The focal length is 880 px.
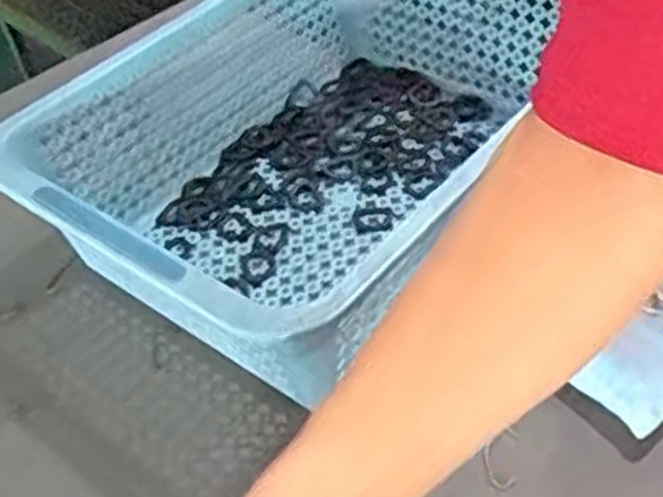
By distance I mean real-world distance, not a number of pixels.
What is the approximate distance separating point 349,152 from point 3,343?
0.968 ft

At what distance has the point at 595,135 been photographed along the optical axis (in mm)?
326

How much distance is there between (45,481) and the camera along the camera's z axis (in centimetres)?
51.9

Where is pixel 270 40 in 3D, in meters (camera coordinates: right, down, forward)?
(-0.051, -0.176, 0.730)

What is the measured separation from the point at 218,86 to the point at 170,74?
0.05 m

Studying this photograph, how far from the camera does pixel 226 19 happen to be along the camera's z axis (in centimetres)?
69.2

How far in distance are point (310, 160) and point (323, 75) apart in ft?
0.34

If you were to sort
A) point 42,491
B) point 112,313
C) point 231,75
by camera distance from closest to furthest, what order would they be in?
point 42,491 < point 112,313 < point 231,75

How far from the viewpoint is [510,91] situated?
71.1 cm

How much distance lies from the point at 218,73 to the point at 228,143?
0.06 meters

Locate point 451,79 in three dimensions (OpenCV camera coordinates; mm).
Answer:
(104, -147, 750)

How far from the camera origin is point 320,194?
67.3 centimetres

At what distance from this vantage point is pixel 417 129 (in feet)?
2.35

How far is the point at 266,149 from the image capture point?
720 millimetres

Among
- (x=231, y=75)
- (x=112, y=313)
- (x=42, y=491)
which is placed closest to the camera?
(x=42, y=491)

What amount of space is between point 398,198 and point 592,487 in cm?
26.7

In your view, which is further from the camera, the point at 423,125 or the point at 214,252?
the point at 423,125

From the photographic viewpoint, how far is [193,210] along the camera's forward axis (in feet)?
2.22

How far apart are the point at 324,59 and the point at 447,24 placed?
4.48 inches

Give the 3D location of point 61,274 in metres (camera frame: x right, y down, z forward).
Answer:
(-0.195, 0.018, 0.642)

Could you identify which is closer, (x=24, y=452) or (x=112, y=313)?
(x=24, y=452)

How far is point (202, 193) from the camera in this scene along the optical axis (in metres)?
0.69
